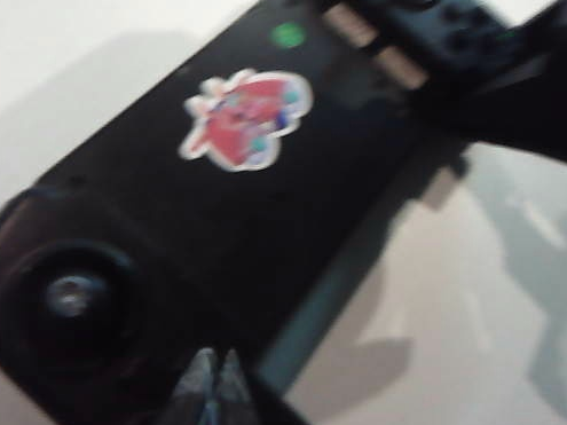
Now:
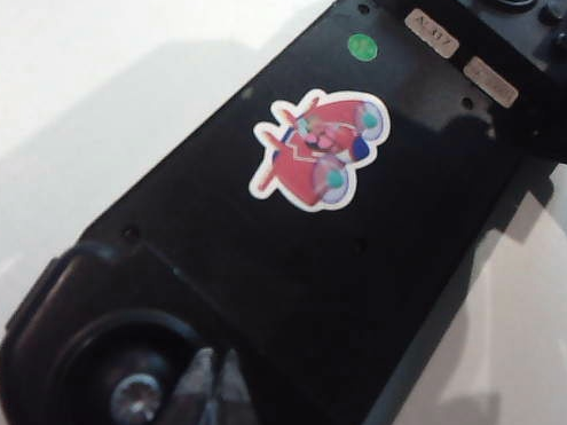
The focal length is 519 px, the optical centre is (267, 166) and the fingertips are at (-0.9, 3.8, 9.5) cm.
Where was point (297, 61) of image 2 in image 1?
[228, 46]
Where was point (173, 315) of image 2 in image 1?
[111, 245]
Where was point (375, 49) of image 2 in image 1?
[299, 37]
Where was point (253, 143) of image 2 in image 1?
[187, 113]
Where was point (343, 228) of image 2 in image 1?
[264, 185]
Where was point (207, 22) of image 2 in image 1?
[156, 14]
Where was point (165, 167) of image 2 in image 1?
[108, 132]
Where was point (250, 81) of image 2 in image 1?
[186, 62]
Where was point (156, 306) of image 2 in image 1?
[97, 238]
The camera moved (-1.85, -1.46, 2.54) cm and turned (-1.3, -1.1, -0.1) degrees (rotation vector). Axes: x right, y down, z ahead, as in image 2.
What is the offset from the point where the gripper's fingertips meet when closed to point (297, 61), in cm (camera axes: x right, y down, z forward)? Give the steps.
Match in image 1: (228, 46)
Lens distortion: small
With the camera's turn undone = (228, 46) rotated by (1.3, 1.1, 0.1) degrees = (238, 34)
Shift in x = 238 - 297 = -59 px
Pixels from centre = 238 - 267 = -29 px
Depth = (focal length * move right - pixels from centre * move ahead) / shift = (519 * (-1.85) - (-29) * 2.54) / (-59) = (-960.15 - (-73.66)) / (-59) = -886.49 / (-59) = 15.0 cm
Right of the camera = (x - centre x) * depth / focal length = (297 - 267) * 15.0 / 519 = 0.9 cm
Down from the camera = (y - centre y) * depth / focal length = (61 - 166) * 15.0 / 519 = -3.0 cm
Offset = (right, down, depth) - fingertips = (0.9, -3.0, 15.0) - (-0.9, 3.8, 9.5) = (1.8, -6.8, 5.5) cm
Is that point where the fingertips would close? no
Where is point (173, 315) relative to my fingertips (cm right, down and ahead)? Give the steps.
Match in image 1: (111, 245)
Lens distortion: small
With the camera's turn undone = (111, 245) rotated by (1.3, 1.1, 0.1) degrees = (122, 232)
Shift in y = 232 - 315 = -83 px
Pixels from centre = 232 - 166 = 66 px
Depth = (focal length * move down - pixels from centre * move ahead) / shift = (519 * (-1.46) - 66 * 2.54) / (-83) = (-757.74 - 167.64) / (-83) = -925.38 / (-83) = 11.1 cm
Right of the camera = (x - centre x) * depth / focal length = (173 - 267) * 11.1 / 519 = -2.0 cm
Down from the camera = (y - centre y) * depth / focal length = (315 - 166) * 11.1 / 519 = 3.2 cm
Offset = (right, down, depth) - fingertips = (-2.0, 3.2, 11.1) - (-0.9, 3.8, 9.5) = (-1.1, -0.6, 1.6) cm
Is that point where the fingertips would close? no
